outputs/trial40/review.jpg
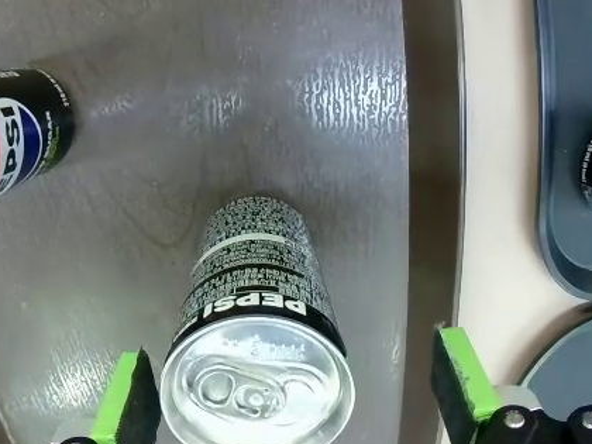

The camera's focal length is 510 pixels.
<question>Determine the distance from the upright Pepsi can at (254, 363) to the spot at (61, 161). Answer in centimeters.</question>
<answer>14.7 centimetres.</answer>
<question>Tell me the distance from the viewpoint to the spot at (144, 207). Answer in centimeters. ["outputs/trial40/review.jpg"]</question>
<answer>23.3 centimetres.</answer>
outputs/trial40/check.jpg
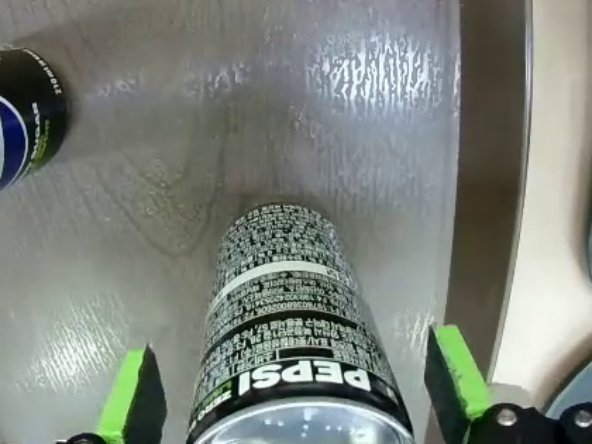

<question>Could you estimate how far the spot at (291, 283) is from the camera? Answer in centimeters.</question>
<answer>13.9 centimetres.</answer>
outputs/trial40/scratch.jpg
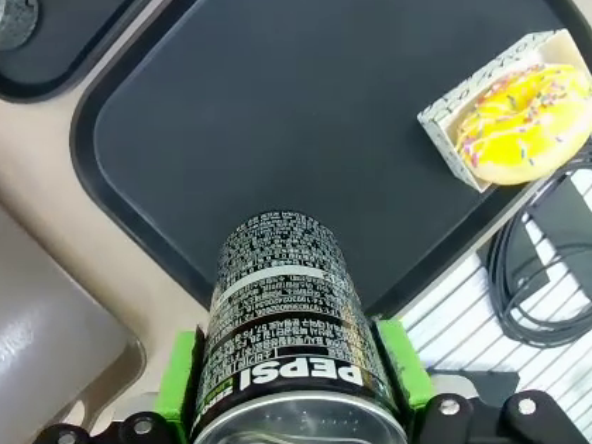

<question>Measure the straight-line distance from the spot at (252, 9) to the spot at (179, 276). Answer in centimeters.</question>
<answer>18.5 centimetres.</answer>
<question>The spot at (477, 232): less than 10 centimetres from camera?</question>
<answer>No.</answer>
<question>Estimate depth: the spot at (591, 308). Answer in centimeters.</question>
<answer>48.4 centimetres.</answer>
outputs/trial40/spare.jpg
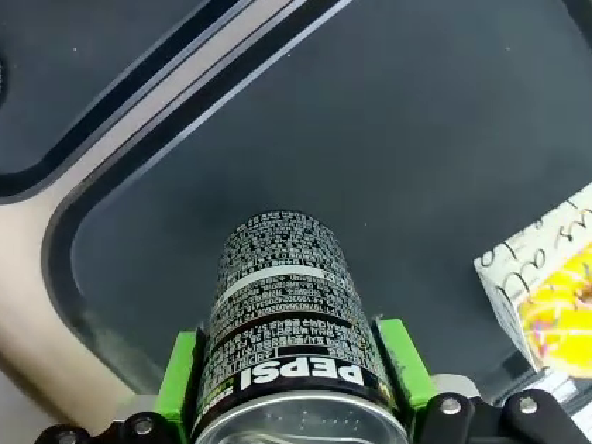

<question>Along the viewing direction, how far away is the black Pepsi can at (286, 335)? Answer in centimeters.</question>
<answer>11.5 centimetres.</answer>
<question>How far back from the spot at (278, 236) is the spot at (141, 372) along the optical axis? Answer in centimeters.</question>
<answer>10.3 centimetres.</answer>
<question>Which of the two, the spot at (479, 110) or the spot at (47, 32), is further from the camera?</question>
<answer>The spot at (479, 110).</answer>
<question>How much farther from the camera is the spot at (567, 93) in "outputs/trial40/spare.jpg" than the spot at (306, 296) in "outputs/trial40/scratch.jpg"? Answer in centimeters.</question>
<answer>13.2 centimetres.</answer>
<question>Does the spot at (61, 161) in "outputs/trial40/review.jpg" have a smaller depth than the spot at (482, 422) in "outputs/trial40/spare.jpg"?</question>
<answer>No.</answer>
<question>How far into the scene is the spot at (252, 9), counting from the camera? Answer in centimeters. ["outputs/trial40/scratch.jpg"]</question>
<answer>30.5 centimetres.</answer>
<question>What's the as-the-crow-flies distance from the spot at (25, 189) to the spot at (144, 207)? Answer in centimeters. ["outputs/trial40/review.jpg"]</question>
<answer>5.9 centimetres.</answer>
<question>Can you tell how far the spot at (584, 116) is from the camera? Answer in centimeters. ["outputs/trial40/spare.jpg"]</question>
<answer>27.4 centimetres.</answer>
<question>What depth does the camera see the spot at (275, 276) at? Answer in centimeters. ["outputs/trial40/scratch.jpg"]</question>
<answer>14.7 centimetres.</answer>
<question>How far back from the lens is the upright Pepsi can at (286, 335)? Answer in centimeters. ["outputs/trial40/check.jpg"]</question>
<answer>11.5 centimetres.</answer>
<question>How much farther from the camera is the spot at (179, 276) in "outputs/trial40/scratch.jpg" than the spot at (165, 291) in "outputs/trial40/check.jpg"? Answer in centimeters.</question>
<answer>12.8 centimetres.</answer>
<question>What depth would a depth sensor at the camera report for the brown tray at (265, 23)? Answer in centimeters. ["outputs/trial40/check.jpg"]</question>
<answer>17.6 centimetres.</answer>
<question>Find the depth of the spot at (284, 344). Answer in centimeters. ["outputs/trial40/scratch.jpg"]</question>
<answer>11.4 centimetres.</answer>
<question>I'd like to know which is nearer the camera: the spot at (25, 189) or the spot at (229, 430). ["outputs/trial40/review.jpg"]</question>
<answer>The spot at (229, 430).</answer>
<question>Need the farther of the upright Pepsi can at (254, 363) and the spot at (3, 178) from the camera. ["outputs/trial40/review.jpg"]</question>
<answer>The spot at (3, 178).</answer>
